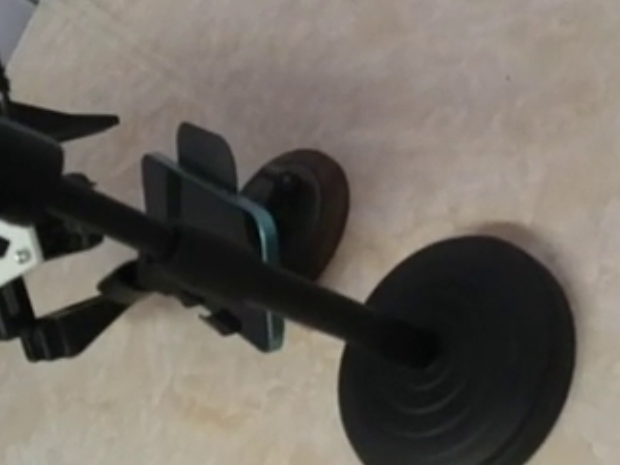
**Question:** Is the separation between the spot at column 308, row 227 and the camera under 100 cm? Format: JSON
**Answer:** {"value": true}

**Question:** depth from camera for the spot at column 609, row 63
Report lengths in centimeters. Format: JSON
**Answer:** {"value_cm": 42}

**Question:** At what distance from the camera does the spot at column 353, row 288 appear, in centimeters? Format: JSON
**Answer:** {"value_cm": 47}

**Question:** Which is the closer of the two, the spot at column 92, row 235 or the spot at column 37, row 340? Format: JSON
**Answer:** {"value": "spot at column 92, row 235"}

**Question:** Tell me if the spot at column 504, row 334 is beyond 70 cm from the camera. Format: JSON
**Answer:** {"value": false}

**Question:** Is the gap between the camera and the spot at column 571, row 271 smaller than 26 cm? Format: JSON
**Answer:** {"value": false}

